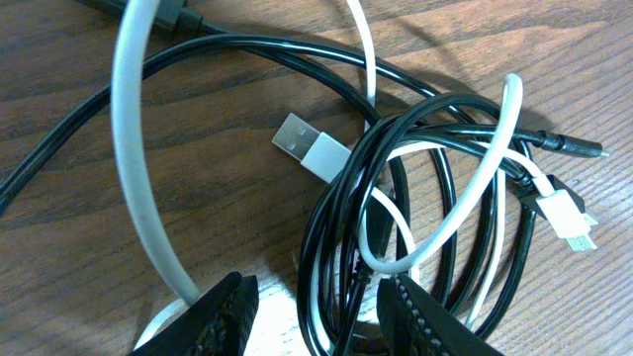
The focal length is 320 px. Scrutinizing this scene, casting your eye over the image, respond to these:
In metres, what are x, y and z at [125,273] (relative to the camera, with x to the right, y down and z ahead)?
(-0.062, 0.031, 0.103)

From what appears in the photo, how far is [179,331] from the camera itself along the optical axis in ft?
0.20

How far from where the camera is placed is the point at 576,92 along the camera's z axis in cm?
14.6

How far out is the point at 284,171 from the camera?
0.11 m

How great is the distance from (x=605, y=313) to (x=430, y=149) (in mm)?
132

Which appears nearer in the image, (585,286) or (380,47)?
(380,47)

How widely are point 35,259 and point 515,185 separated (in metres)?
0.18

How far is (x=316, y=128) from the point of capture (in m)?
0.12

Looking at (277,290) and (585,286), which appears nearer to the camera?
(277,290)

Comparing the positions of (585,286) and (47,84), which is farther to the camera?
(585,286)

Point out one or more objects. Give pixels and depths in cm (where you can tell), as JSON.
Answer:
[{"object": "white cable", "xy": [134, 169]}, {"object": "white USB plug", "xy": [309, 146], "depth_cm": 11.2}, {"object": "slim black plug", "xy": [568, 146], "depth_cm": 12.8}, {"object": "smaller white plug", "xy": [568, 220], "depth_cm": 12.7}]

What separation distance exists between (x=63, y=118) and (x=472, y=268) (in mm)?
158

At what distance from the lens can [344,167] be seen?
102 mm

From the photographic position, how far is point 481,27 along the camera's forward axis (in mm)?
131

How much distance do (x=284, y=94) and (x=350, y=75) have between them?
2.6 centimetres

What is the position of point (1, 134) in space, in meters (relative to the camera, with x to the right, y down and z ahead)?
(-0.091, -0.013, 0.092)

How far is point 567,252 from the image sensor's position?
5.95 inches

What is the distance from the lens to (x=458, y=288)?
0.447ft
